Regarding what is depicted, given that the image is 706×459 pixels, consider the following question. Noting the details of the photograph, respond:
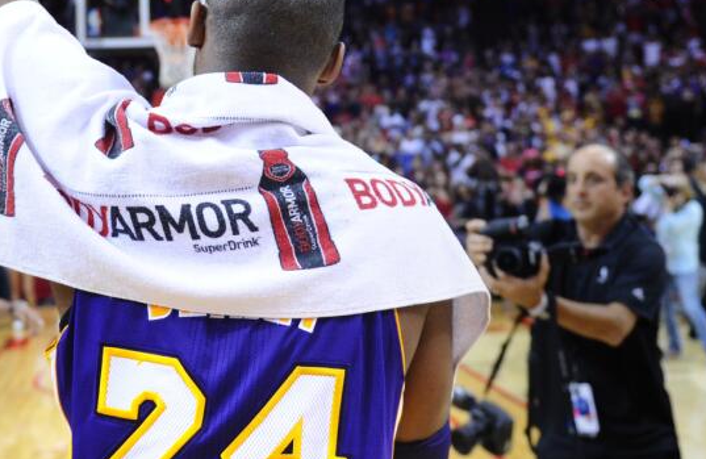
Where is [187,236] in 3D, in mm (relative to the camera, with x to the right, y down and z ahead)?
(-198, 8, 1284)

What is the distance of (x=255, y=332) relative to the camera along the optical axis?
1.30 m

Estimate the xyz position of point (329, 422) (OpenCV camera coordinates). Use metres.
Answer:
(-0.03, 0.23, 1.31)

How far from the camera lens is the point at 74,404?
134 centimetres

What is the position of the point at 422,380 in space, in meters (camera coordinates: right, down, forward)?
(0.09, 0.20, 1.49)

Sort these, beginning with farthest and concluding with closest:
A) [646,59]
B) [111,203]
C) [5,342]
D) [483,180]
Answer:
[646,59], [483,180], [5,342], [111,203]

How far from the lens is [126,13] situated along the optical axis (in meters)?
9.82

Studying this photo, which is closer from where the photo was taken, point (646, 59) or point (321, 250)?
point (321, 250)

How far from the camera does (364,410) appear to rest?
1344 mm

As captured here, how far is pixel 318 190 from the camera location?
1.33 metres

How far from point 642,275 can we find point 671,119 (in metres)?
16.7

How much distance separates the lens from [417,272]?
4.44 feet

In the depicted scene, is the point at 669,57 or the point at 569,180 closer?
the point at 569,180

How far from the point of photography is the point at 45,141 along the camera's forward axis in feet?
4.24

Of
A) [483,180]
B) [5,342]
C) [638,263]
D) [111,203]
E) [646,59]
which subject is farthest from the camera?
[646,59]

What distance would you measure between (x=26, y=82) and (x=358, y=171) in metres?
0.44

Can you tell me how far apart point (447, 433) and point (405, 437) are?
85mm

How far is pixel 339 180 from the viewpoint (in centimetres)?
135

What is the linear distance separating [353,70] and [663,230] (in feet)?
45.8

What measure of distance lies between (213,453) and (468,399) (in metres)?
2.83

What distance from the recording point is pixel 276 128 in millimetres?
1356

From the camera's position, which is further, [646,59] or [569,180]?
[646,59]

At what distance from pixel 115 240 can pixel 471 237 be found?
230 centimetres
